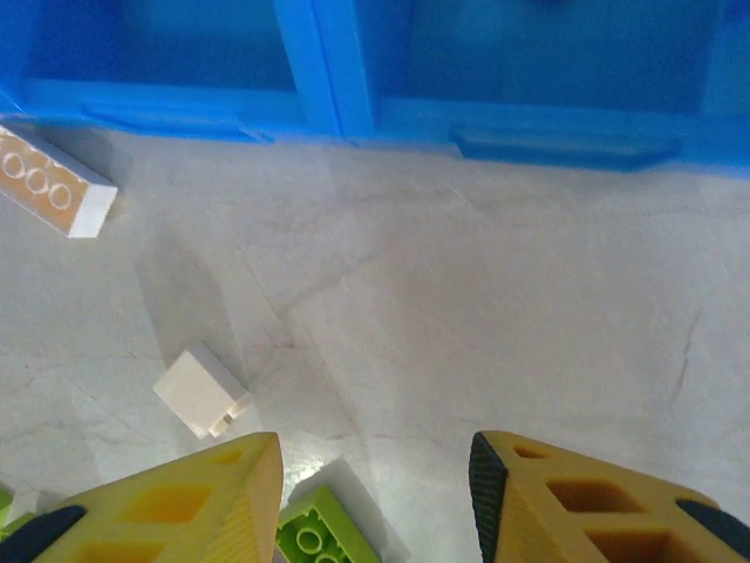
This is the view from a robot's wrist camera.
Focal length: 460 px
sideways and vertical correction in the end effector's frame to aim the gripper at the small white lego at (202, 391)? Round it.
9 cm left; 8 cm down

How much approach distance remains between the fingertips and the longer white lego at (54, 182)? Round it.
17 cm

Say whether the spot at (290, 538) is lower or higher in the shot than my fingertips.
lower

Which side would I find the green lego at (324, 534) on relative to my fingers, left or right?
left

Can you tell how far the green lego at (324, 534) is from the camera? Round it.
23 cm

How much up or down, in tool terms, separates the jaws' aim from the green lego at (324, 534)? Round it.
14 cm down

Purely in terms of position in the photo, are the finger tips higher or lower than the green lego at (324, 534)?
higher

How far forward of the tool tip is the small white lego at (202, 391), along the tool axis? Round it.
12 cm

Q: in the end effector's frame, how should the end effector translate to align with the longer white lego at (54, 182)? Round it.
16 cm left; 2 cm up

